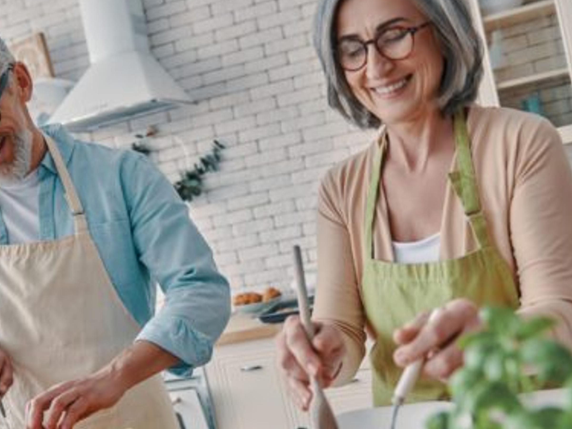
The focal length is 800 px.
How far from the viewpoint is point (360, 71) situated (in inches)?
56.4

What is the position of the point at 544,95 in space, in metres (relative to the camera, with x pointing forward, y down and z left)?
(3.19, -0.47, -1.02)

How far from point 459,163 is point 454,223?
0.35 ft

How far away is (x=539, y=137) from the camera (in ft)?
4.40

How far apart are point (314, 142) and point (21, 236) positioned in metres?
2.18

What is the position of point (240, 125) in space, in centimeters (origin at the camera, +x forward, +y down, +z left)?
(386, -43, 22)

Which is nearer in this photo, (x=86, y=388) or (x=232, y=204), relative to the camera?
(x=86, y=388)

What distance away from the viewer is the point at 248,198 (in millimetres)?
3874

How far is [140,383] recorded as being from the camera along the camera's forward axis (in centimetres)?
167

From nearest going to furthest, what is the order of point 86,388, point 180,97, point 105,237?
point 86,388, point 105,237, point 180,97

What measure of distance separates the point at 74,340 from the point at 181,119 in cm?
238

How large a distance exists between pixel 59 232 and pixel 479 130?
2.90ft

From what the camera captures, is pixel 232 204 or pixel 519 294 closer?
pixel 519 294

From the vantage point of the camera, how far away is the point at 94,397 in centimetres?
135

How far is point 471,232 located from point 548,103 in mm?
1986

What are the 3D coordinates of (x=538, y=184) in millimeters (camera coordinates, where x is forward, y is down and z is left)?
(1311, -48, -410)

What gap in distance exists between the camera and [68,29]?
4049 millimetres

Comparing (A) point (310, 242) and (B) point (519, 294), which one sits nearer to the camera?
(B) point (519, 294)

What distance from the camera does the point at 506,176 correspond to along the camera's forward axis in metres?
1.37

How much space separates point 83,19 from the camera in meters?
3.81

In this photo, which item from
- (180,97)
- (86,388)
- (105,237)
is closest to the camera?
(86,388)

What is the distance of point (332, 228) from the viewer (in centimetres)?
156

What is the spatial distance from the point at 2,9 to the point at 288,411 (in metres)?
2.55
